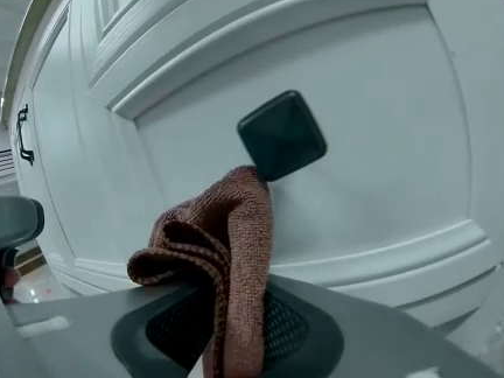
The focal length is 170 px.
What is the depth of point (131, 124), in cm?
10.9
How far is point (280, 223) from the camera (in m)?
0.09
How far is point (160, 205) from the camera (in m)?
0.12
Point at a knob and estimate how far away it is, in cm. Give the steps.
Location: (281, 133)
Endpoints: (247, 152), (315, 119)
Size in the image = sqrt((315 - 247)^2 + (152 - 119)^2) = 76 px
Real size ≈ 3.1 cm
Depth = focal length * real size / size in the image = 170 * 3.1 / 76 = 6.9 cm
